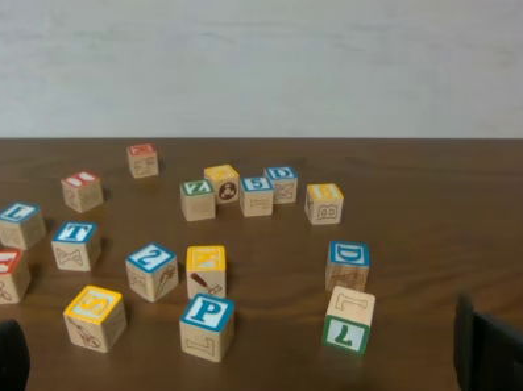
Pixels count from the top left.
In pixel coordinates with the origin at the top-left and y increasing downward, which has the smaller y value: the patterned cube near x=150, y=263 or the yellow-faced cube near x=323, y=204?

the yellow-faced cube

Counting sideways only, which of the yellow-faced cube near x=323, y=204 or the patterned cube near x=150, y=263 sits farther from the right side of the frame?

the patterned cube

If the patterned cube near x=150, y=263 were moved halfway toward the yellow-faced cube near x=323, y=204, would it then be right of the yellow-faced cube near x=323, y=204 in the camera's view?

no

